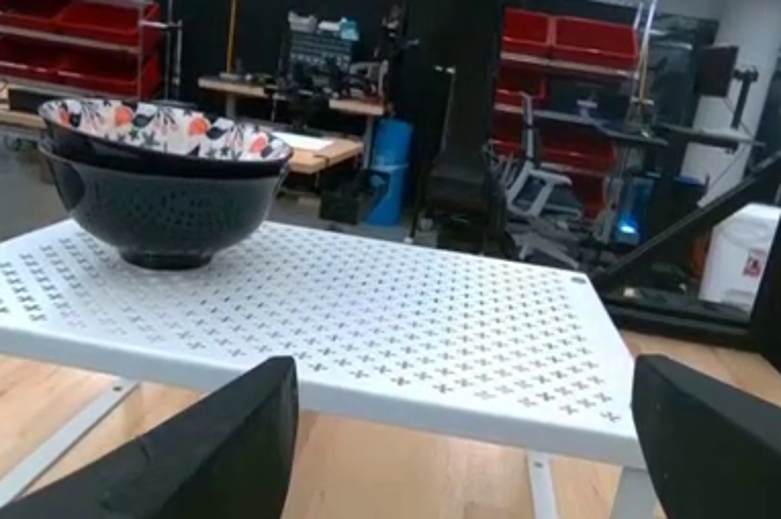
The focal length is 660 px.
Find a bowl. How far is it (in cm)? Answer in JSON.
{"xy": [168, 217], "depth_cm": 29.9}
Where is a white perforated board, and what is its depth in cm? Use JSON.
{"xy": [444, 342], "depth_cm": 29.1}
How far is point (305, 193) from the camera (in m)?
3.00
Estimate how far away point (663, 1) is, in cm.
350.1
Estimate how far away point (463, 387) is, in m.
0.25
